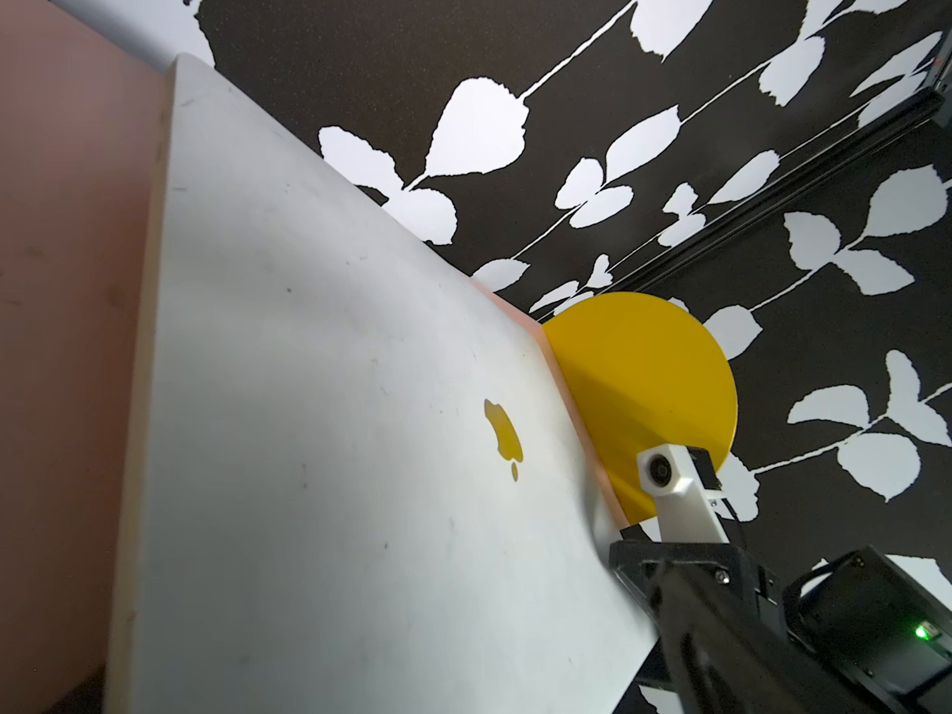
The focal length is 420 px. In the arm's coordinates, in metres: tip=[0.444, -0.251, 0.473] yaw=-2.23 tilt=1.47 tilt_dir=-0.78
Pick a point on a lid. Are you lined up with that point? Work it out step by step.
Lid: pixel (350, 436)
Where the gripper would land if lowered straight down: (385, 615)
Error right in the picture ≈ -0.024 m
Error up in the picture ≈ 0.037 m
Picture right, in the arm's axes = (cos(yaw), sin(yaw)) = (cos(-2.23), sin(-2.23)) = (-0.612, -0.790)
Picture up, in the arm's axes = (-sin(yaw), cos(yaw)) = (0.790, -0.612)
Move = error right × picture right + error up × picture up = -0.024 × (-0.612, -0.790) + 0.037 × (0.790, -0.612) = (0.044, -0.004) m
Goal = tip + move = (0.444, -0.251) + (0.044, -0.004) = (0.488, -0.255) m
Distance to move = √(0.044² + (-0.004)²) = 0.044 m
Lined up (within 0.02 m)? 0.044 ≥ 0.02, so no
